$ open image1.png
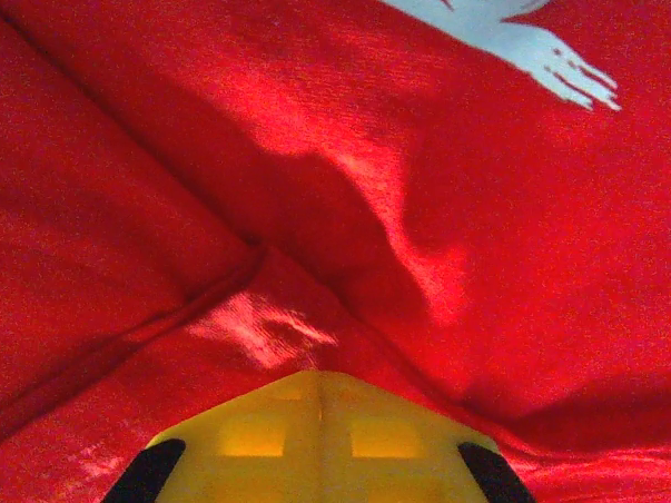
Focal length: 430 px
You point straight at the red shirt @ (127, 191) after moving 39 millimeters left and 42 millimeters up.
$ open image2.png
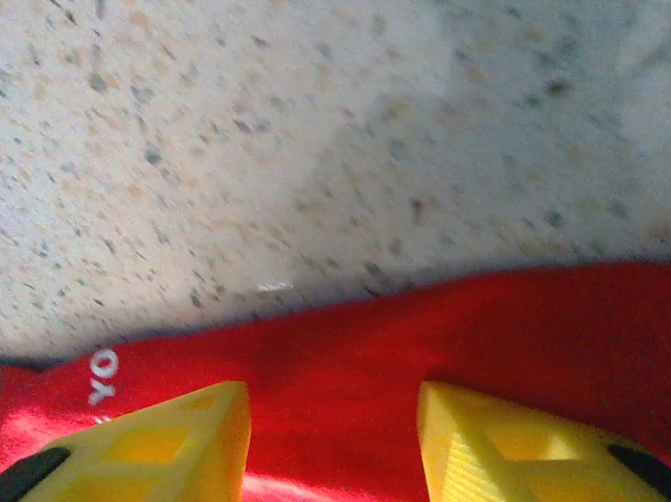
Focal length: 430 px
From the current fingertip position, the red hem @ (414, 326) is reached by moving 15 millimeters right, 21 millimeters up and 0 millimeters back.
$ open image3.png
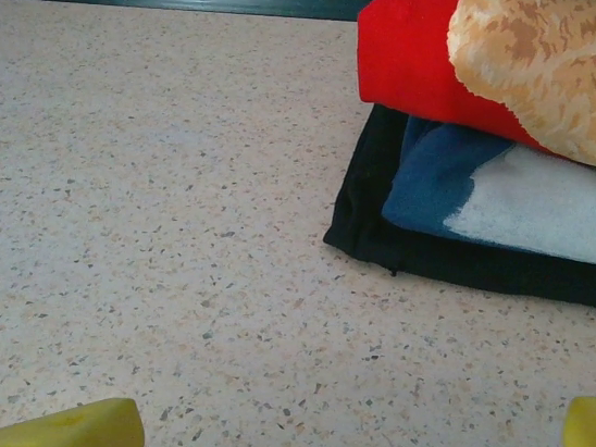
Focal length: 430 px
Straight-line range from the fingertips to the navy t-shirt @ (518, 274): 139 millimeters.
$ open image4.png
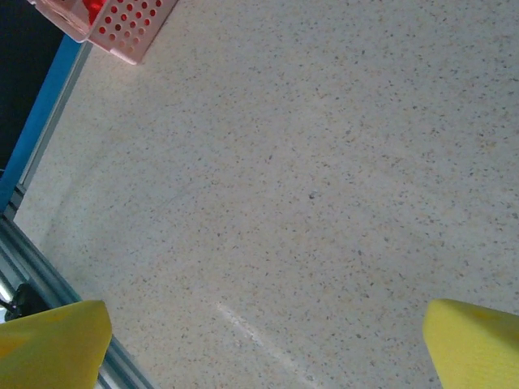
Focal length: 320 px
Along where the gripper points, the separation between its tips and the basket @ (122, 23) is 396 millimeters.
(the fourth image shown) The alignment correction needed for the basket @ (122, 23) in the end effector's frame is 183 millimeters left and 94 millimeters up.
